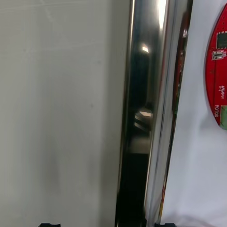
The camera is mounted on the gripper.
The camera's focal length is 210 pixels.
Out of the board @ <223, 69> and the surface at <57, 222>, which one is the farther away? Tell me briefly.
The surface at <57, 222>, it's more distant.
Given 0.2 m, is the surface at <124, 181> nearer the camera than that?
Yes.
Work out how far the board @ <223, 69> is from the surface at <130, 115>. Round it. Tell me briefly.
About 0.05 m apart.
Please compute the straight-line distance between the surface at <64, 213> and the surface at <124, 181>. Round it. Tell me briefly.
0.07 m
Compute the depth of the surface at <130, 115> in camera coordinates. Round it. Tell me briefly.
0.07 m from the camera.
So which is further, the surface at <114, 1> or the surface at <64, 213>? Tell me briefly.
The surface at <64, 213>, it's more distant.
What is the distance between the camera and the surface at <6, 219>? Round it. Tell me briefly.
About 0.13 m from the camera.
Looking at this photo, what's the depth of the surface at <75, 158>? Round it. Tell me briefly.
0.11 m or so.
